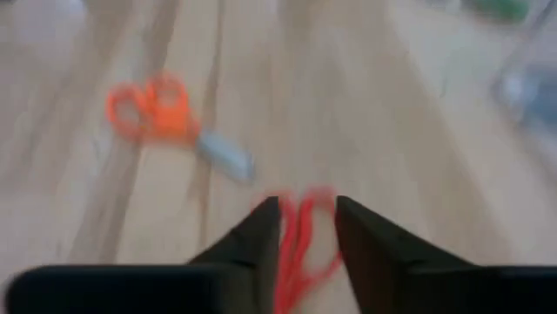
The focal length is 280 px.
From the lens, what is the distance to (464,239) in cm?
17.8

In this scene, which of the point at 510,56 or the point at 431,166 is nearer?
the point at 431,166

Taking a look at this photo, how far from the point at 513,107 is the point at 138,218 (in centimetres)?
31.8

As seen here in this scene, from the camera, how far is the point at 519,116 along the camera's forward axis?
248 mm

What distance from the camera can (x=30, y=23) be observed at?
0.895ft

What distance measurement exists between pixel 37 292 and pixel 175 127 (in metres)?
0.183

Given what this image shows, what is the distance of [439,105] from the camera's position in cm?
25.1

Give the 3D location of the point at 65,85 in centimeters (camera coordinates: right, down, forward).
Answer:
(-17.6, -5.9, 22.8)

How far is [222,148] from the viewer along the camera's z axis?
20.3 cm

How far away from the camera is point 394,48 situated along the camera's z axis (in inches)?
11.65

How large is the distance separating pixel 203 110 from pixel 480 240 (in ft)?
0.706

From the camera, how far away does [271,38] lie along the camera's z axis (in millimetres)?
289

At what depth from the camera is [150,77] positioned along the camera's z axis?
9.53 inches

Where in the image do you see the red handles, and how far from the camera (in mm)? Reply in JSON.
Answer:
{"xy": [299, 240], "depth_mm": 169}

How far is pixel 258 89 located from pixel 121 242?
15.4 centimetres

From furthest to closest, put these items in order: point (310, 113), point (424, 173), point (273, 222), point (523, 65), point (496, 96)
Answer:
point (523, 65) → point (496, 96) → point (310, 113) → point (424, 173) → point (273, 222)

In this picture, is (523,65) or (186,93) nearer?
(186,93)

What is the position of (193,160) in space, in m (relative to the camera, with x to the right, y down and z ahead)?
(-0.060, 0.002, 0.196)
